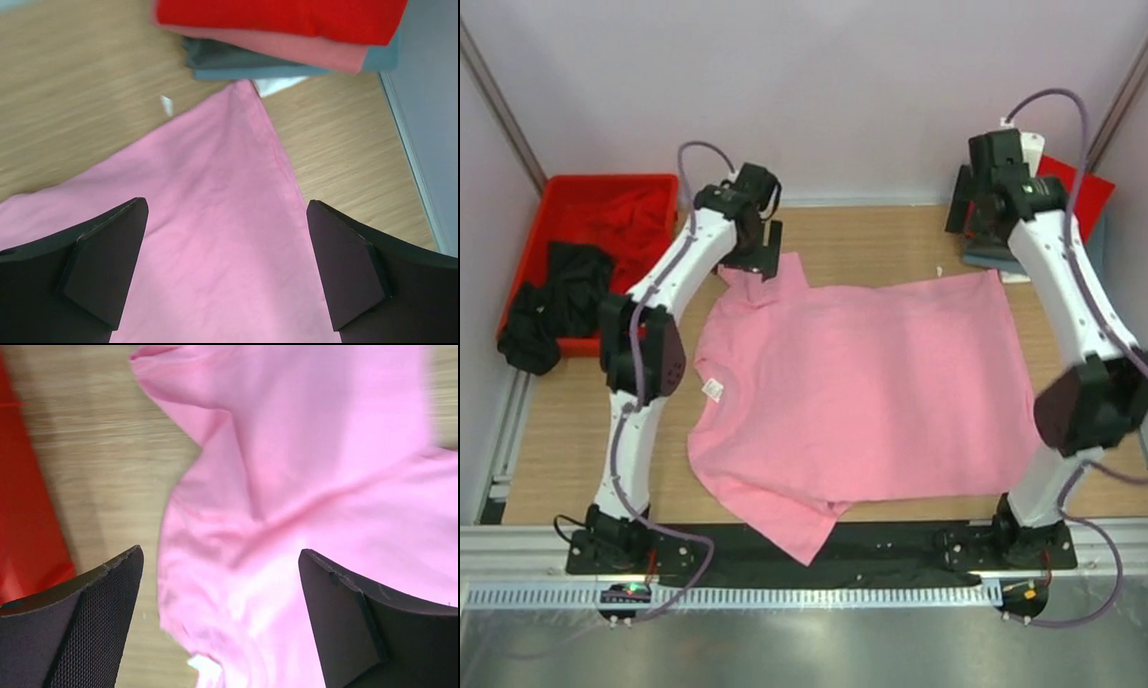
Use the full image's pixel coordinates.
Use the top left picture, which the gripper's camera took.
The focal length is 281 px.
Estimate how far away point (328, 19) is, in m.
0.259
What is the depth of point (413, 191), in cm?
42.3
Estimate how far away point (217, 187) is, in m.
0.384
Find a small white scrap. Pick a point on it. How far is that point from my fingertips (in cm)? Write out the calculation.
Where the fingertips would meet: at (224, 205), depth ≈ 14.9 cm
Small white scrap: at (167, 104), depth ≈ 37.1 cm
Forward = object depth - fingertip depth = 37.1 - 14.9 = 22.2 cm
Right of the fingertips ≈ -8.1 cm
Down from the fingertips ≈ -10.6 cm
Straight-line distance = √(forward² + right² + down²) = √(22.2² + (-8.1)² + (-10.6)²) = 25.9 cm
